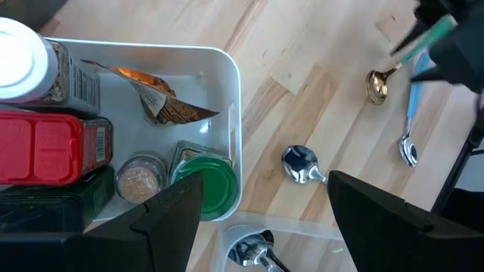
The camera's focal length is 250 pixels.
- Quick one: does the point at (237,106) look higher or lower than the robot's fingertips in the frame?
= higher
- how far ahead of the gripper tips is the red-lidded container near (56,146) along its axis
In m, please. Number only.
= 0.053
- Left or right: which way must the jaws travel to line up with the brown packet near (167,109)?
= left
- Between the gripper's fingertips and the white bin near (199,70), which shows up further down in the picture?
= the gripper's fingertips
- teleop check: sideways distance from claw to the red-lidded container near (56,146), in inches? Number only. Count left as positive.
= 5.3
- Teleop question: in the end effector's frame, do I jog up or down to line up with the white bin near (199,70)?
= up
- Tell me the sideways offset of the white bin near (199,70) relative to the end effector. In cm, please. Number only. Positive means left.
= 5.5
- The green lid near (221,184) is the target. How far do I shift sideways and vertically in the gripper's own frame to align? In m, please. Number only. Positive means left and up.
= 0.026, -0.030
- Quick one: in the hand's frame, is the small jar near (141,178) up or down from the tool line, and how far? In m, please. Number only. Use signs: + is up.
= -0.044
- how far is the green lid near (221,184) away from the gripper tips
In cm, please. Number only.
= 6.2
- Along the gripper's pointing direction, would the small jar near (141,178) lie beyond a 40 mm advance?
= yes
